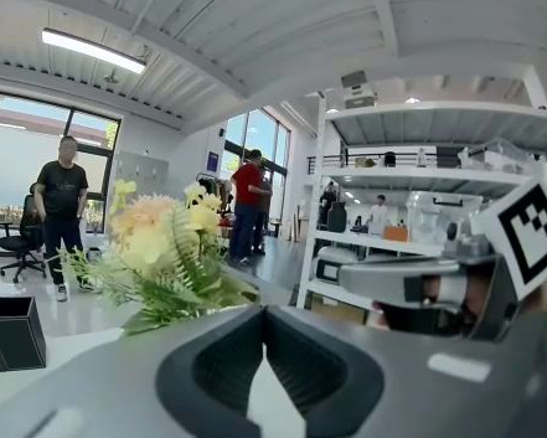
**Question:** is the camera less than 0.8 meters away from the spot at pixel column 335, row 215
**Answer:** no

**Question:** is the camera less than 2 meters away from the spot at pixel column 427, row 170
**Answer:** yes

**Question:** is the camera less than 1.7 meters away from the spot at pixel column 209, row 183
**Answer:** no

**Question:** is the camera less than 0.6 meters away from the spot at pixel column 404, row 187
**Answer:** no

